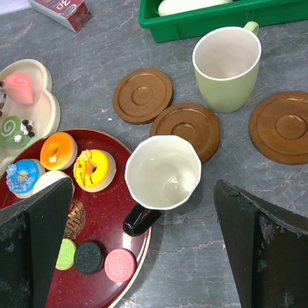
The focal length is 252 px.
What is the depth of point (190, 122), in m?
0.392
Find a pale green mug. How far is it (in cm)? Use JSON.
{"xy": [226, 67], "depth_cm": 37.6}
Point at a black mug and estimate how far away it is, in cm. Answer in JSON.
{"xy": [162, 174], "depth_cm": 34.2}
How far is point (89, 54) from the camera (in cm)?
52.8
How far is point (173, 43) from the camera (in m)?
0.470
